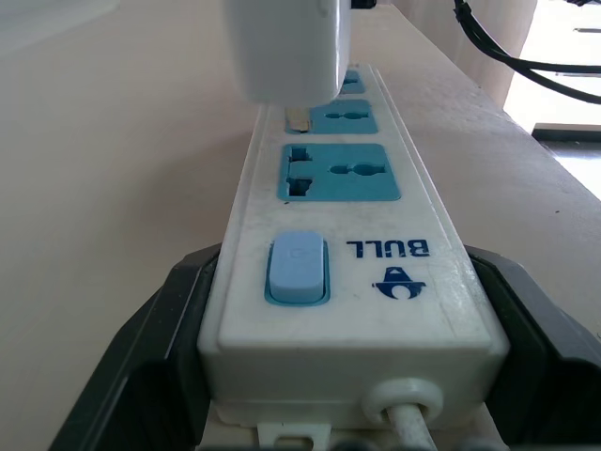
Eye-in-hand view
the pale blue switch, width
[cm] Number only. 1.1
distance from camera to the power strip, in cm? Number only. 6.8
